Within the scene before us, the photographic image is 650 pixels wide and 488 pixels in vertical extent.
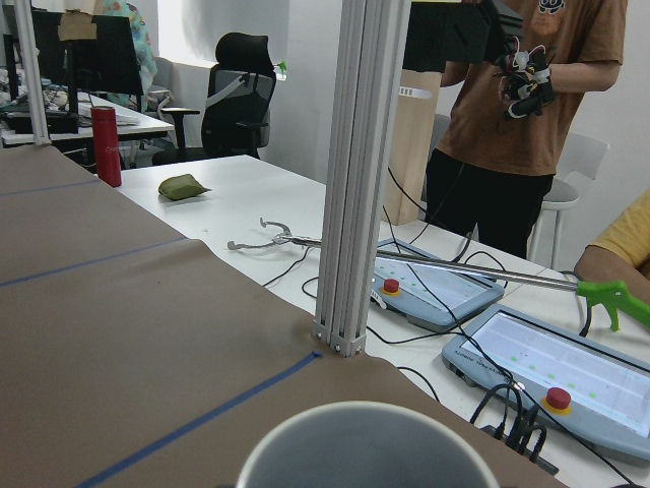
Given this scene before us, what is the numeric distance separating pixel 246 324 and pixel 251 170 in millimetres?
1101

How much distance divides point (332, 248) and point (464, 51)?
2.316ft

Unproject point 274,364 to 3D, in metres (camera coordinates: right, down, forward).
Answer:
(-0.061, 0.143, 0.551)

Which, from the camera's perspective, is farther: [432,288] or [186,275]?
[432,288]

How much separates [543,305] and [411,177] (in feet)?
1.57

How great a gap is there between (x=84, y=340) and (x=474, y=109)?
1.30 metres

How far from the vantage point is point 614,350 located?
75.2cm

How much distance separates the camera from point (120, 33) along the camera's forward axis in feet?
6.39

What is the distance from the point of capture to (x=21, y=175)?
1.10 meters

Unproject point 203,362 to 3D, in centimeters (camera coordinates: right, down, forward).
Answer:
(-14.3, 14.0, 54.6)

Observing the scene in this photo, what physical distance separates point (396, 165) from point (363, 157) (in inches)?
30.72

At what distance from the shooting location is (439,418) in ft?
1.61

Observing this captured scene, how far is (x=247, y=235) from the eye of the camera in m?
1.14

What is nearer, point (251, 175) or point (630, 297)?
point (630, 297)

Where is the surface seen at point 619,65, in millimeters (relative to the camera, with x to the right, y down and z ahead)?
(815, -492, 1301)

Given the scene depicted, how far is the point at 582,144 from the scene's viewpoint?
1.85 metres

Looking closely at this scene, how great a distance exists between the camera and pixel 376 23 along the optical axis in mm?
427

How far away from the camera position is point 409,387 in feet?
1.74

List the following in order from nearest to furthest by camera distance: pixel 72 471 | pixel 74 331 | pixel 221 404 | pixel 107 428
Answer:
pixel 72 471 < pixel 107 428 < pixel 221 404 < pixel 74 331

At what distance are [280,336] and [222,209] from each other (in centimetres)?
73.7

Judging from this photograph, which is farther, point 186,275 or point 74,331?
point 186,275

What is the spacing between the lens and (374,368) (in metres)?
0.56

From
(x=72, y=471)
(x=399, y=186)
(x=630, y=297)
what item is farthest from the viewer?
(x=399, y=186)
